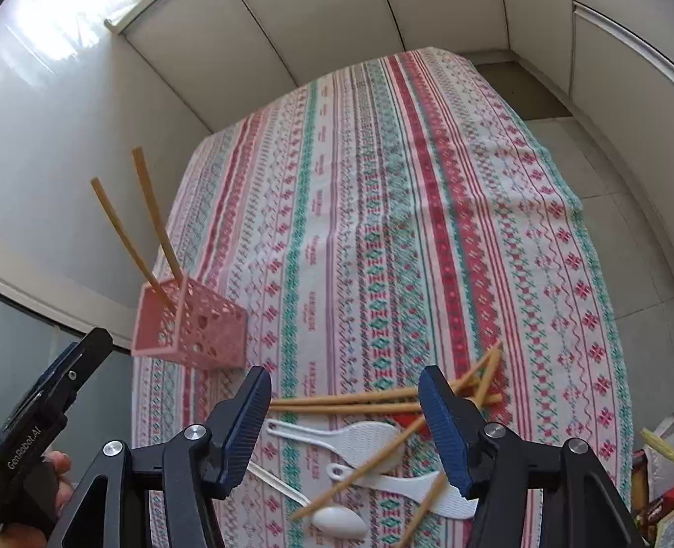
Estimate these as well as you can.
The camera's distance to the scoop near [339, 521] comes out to 187 mm.
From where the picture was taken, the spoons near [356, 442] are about 227 mm away.
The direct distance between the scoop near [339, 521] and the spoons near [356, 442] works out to 74 mm.
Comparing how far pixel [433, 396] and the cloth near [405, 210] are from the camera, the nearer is pixel [433, 396].
